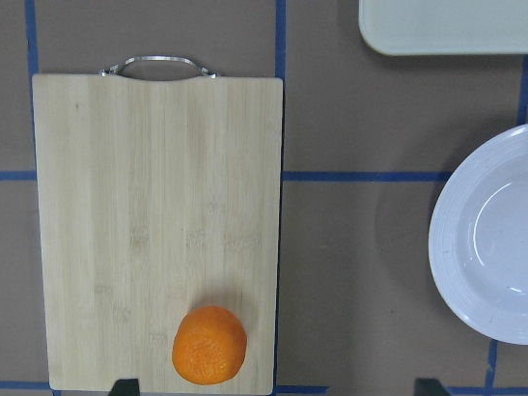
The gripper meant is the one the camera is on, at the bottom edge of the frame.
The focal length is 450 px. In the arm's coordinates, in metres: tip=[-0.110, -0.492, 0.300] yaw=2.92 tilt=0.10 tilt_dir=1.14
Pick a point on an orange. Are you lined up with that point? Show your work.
Orange: pixel (210, 344)
Going straight down, the gripper lands at: (255, 228)
Offset right in the image ≈ -0.043 m
Offset up in the image ≈ -0.096 m
Image right, in the arm's axes = (cos(yaw), sin(yaw)) = (cos(2.92), sin(2.92)) = (-0.976, 0.220)
Image up, in the arm's axes = (-sin(yaw), cos(yaw)) = (-0.220, -0.976)
Move = offset right × image right + offset up × image up = -0.043 × (-0.976, 0.220) + (-0.096) × (-0.220, -0.976) = (0.063, 0.084) m
Target = tip + move = (-0.110, -0.492) + (0.063, 0.084) = (-0.047, -0.408) m
Distance to move = √(0.063² + 0.084²) = 0.105 m
Lined up (within 0.02 m)? 0.105 ≥ 0.02, so no
